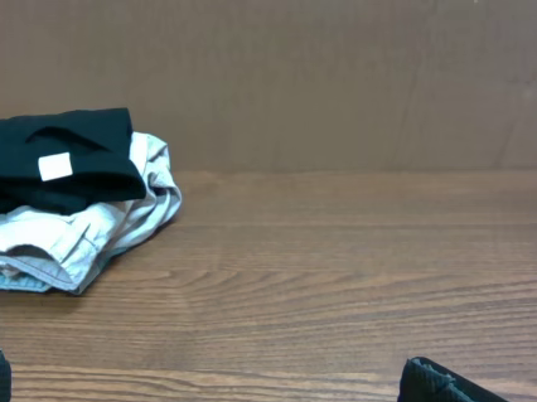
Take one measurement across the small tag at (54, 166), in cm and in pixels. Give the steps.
Actual size ≈ 2.8 cm
Edge pixels: (39, 169), (71, 163)
Size in the image = sqrt((71 - 39)^2 + (169 - 163)^2) = 33 px
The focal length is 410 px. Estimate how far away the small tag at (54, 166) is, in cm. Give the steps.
Distance from the camera = focal length * actual size / size in the image = 410 * 2.8 / 33 = 34.8 cm
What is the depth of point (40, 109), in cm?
58.2
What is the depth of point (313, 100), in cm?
54.6
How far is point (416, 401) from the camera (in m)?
0.089
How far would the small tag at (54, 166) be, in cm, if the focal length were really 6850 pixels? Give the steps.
Distance from the camera = focal length * actual size / size in the image = 6850 * 2.8 / 33 = 581.2 cm
